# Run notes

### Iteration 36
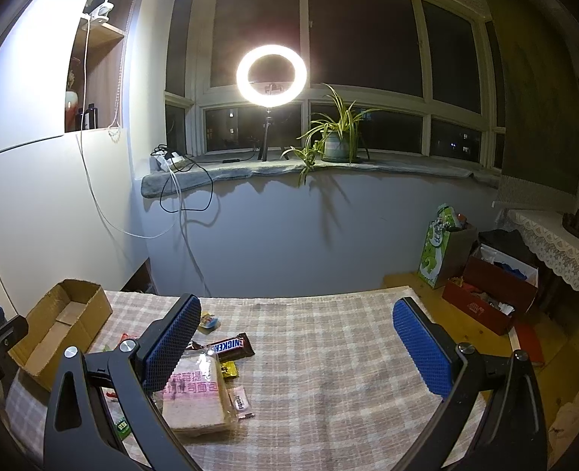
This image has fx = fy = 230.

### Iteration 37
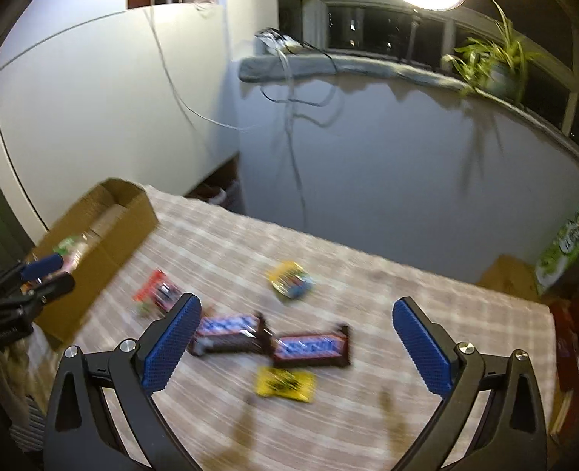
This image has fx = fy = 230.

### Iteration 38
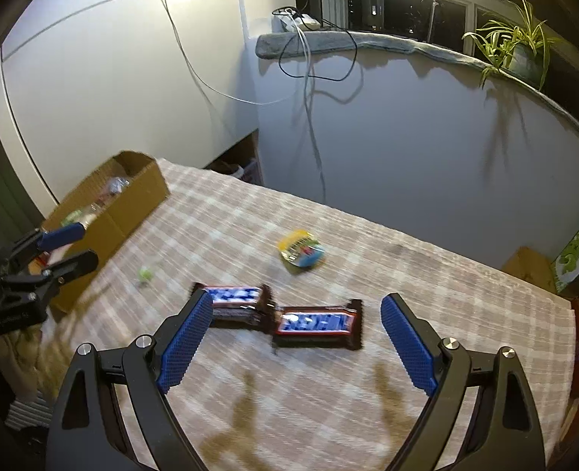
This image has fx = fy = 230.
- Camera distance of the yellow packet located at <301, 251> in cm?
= 21.2
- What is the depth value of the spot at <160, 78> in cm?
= 36.5
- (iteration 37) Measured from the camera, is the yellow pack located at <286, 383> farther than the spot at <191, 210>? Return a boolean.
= False
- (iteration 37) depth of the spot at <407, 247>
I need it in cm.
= 69.8
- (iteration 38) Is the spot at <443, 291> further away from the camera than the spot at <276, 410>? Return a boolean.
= True
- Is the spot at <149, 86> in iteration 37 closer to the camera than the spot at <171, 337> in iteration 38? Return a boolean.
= False
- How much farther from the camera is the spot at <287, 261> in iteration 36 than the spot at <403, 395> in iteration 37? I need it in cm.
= 69.4
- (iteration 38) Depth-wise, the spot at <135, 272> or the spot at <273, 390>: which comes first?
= spot at <273, 390>
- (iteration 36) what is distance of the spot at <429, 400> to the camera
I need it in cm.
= 20.5
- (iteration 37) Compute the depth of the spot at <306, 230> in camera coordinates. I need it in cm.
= 86.9
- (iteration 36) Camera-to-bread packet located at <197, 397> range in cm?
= 19.9
